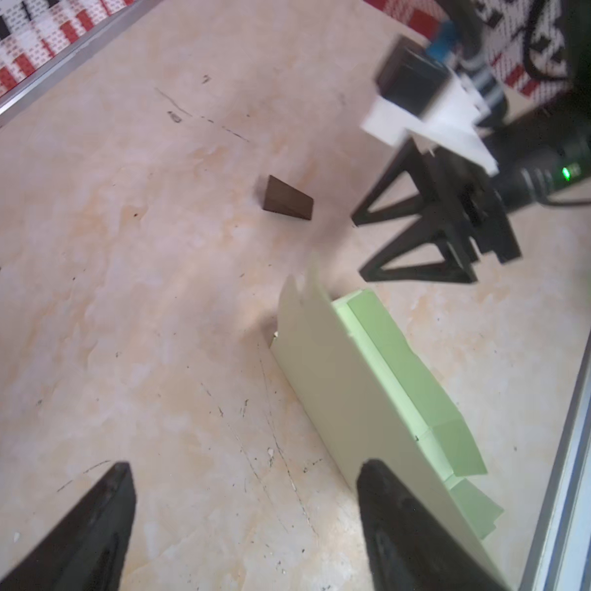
how much do we translate the arm in the plane at right angles to the fingers to target the small dark brown wedge-shaped scrap
Answer in a sentence.
The planar move that aligns the end effector with the small dark brown wedge-shaped scrap is 4.8 cm right and 0.3 cm up.
Along the gripper's pointing direction, how far is the fingertip plane from the small dark brown wedge-shaped scrap? Answer in a sentence.
To be level with the small dark brown wedge-shaped scrap, the gripper must still advance 33.0 cm.
